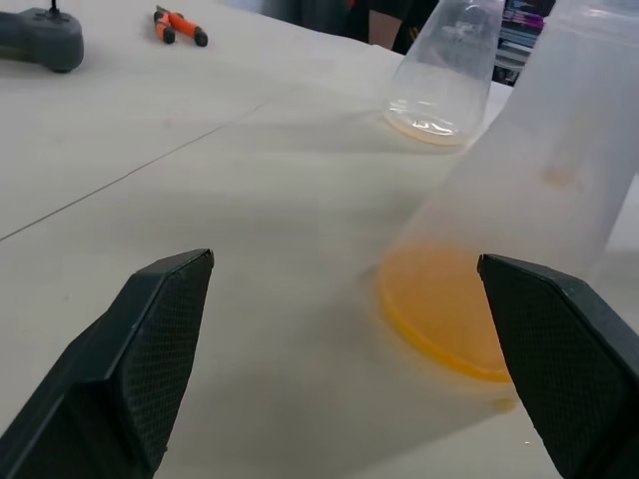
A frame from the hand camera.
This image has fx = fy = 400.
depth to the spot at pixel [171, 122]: 0.296 m.
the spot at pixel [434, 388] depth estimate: 0.149 m.
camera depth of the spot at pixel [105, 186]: 0.219 m.
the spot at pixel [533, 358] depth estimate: 0.077 m.
